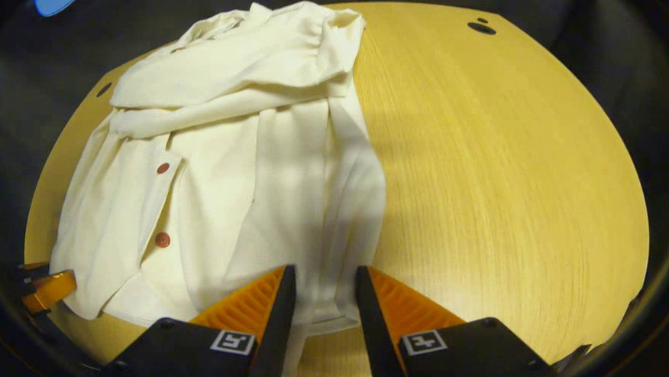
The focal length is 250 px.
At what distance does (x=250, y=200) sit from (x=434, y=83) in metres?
0.225

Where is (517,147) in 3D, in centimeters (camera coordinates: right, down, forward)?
(17.5, -4.0, 18.2)

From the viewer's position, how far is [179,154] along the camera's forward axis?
193mm

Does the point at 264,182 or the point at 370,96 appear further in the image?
the point at 370,96

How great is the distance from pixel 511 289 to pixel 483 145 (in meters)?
0.138

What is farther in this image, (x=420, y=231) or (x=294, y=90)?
(x=294, y=90)

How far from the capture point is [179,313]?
133 millimetres

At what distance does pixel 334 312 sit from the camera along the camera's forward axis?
13.9 cm

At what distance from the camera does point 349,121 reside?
192 mm

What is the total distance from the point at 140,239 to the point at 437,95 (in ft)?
1.045

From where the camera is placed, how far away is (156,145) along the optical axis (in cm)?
20.5

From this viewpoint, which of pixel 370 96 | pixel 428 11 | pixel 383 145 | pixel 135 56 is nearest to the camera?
pixel 383 145

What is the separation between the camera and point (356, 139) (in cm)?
18.3

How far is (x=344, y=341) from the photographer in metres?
0.130

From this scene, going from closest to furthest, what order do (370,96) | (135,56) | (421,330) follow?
(421,330)
(370,96)
(135,56)

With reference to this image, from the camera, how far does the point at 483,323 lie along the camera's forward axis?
2.79 inches

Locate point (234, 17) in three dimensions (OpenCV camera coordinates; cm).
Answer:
(-20.4, -39.9, 35.4)

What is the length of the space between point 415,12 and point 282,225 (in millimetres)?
492

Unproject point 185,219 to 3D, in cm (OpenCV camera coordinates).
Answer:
(-11.7, 2.9, 16.6)

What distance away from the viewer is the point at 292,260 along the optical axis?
15.2 centimetres

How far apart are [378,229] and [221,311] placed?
109 mm

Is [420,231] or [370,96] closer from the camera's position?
[420,231]

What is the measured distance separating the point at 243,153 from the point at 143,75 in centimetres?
21.5
